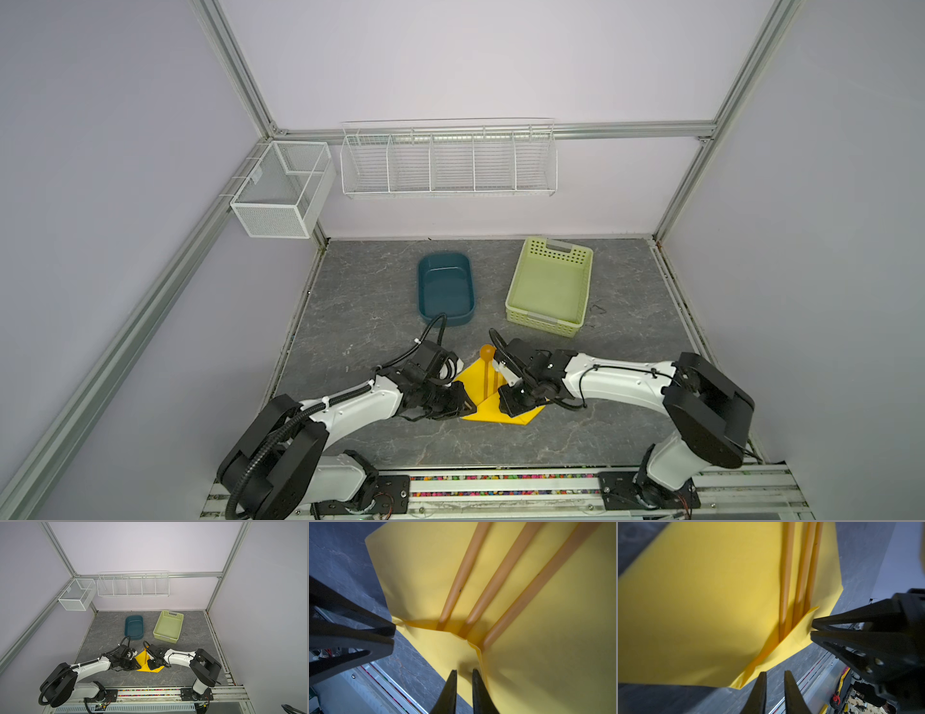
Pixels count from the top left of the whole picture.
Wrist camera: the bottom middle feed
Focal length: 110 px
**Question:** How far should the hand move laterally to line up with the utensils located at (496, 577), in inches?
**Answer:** 1.0 in to the right

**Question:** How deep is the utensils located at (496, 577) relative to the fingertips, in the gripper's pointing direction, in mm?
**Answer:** 18 mm

